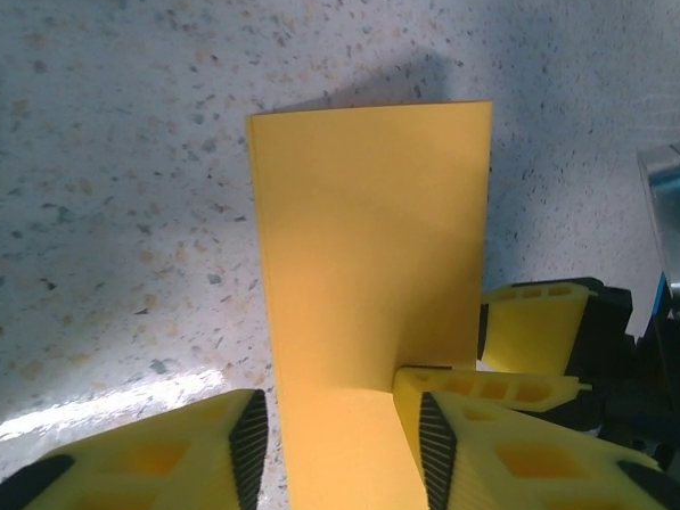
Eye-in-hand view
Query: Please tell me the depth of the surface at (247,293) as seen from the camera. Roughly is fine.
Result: ~13 centimetres
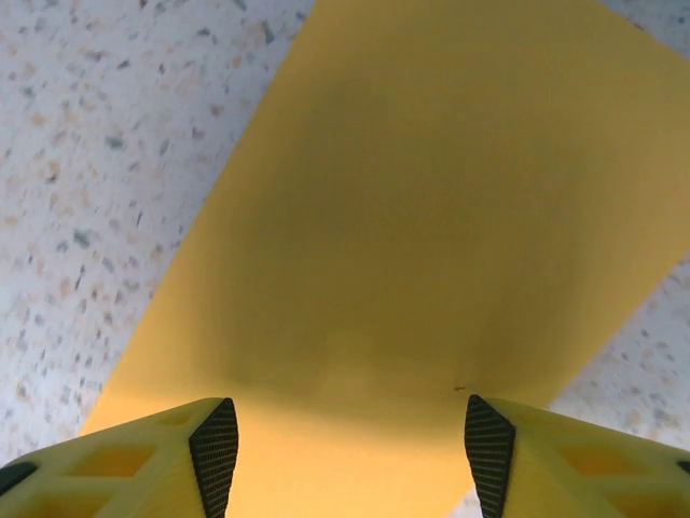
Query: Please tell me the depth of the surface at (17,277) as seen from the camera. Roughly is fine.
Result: ~11 centimetres
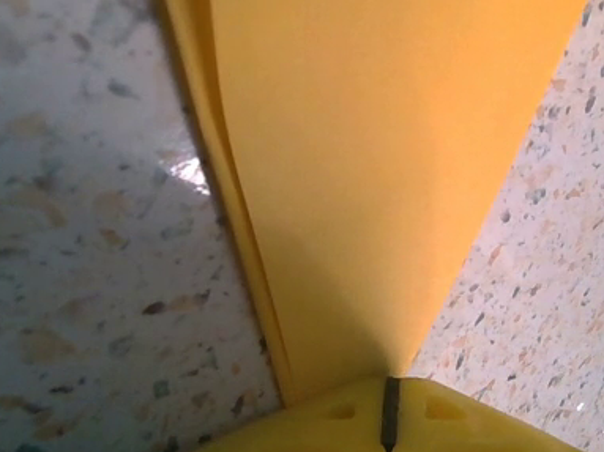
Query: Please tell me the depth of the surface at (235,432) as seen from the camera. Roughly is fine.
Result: ~8 centimetres
